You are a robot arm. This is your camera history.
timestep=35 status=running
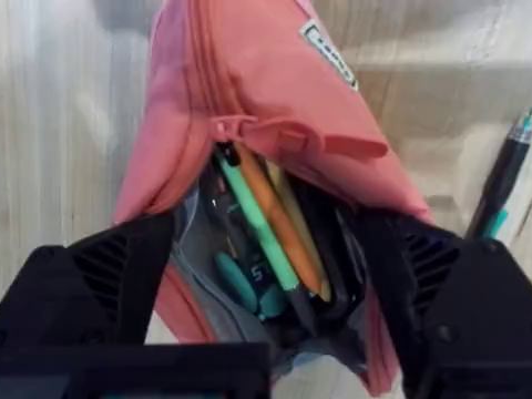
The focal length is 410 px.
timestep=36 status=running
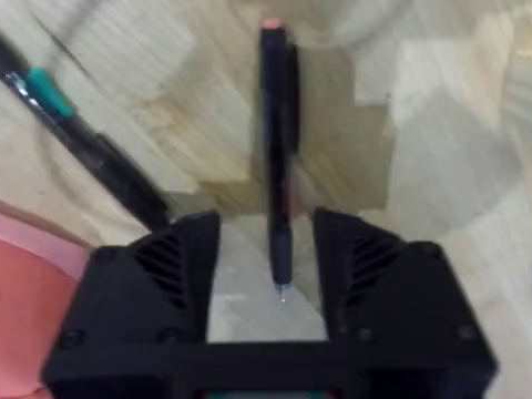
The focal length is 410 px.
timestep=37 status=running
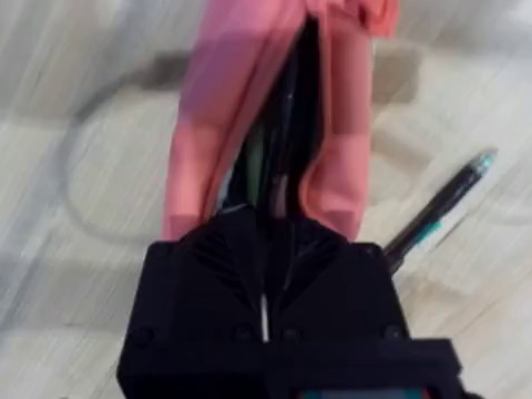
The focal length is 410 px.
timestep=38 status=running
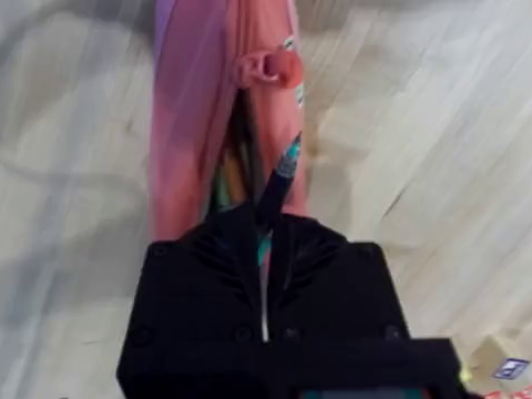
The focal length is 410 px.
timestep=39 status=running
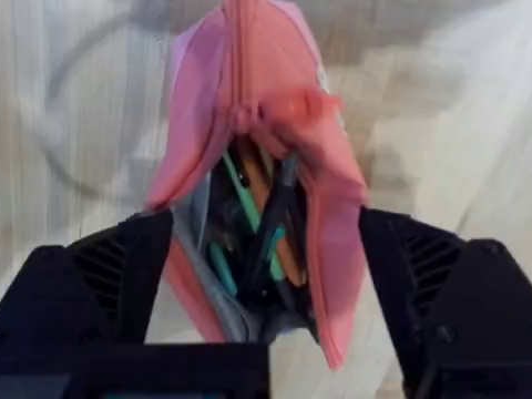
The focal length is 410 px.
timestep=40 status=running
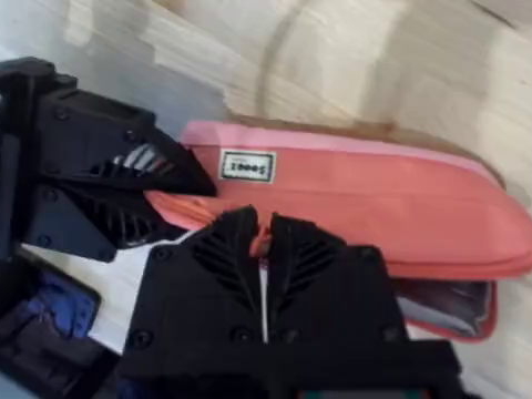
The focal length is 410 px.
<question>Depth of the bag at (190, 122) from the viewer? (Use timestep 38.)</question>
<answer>Around 19.2cm.</answer>
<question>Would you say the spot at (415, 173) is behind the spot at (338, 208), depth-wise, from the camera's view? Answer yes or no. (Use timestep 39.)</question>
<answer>Yes.</answer>
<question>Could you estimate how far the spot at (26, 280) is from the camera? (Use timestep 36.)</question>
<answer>Around 17.8cm.</answer>
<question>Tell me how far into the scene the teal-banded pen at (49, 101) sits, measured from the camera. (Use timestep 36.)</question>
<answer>Around 16.9cm.</answer>
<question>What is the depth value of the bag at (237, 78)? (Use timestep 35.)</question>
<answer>Around 17.3cm.</answer>
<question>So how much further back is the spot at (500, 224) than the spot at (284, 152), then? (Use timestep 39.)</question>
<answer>Around 11.6cm.</answer>
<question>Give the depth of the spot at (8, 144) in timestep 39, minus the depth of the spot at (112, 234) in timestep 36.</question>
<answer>5.6cm.</answer>
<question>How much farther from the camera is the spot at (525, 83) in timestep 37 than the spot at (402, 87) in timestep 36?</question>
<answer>6.5cm.</answer>
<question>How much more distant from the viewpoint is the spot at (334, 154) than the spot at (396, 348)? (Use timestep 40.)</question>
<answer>Around 15.0cm.</answer>
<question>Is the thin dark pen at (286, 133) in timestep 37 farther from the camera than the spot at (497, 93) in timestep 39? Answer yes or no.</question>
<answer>No.</answer>
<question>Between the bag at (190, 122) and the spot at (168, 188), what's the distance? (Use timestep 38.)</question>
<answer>Around 3.9cm.</answer>
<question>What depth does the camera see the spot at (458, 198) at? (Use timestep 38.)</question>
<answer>Around 33.7cm.</answer>
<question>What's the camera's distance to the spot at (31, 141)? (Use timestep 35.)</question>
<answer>Around 26.2cm.</answer>
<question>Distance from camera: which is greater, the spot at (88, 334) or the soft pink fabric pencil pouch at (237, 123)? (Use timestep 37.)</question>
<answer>The spot at (88, 334).</answer>
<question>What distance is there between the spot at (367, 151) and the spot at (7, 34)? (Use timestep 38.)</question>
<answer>Around 24.6cm.</answer>
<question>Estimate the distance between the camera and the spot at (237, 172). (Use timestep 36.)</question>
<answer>Around 19.4cm.</answer>
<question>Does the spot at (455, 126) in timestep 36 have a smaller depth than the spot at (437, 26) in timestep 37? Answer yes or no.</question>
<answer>Yes.</answer>
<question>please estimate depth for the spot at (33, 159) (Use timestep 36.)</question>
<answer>Around 18.8cm.</answer>
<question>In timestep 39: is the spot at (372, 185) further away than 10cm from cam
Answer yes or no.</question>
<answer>Yes.</answer>
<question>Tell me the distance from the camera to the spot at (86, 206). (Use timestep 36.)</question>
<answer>Around 20.1cm.</answer>
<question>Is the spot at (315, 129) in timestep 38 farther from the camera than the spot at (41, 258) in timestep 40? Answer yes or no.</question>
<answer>No.</answer>
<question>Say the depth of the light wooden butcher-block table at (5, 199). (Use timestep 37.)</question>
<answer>Around 27.3cm.</answer>
